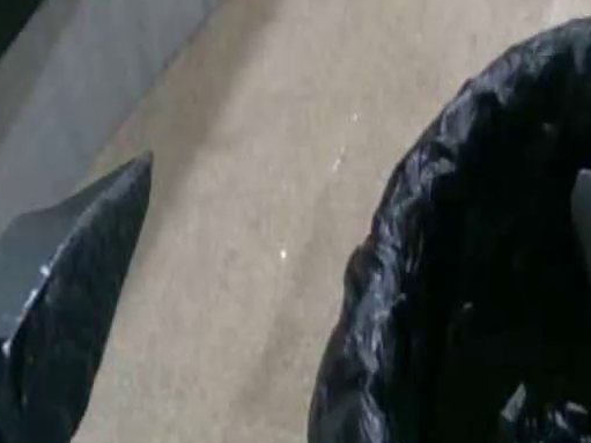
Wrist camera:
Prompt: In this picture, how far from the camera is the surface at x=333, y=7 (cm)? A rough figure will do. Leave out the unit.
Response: 66

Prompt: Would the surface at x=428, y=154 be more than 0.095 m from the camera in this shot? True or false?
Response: True.

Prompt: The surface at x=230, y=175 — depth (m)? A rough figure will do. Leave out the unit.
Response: 0.57

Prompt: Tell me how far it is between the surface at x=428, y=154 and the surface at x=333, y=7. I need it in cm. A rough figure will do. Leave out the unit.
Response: 48

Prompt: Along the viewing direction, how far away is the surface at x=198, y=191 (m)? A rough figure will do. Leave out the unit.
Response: 0.56

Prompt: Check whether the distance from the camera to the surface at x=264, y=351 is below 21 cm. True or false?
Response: False.

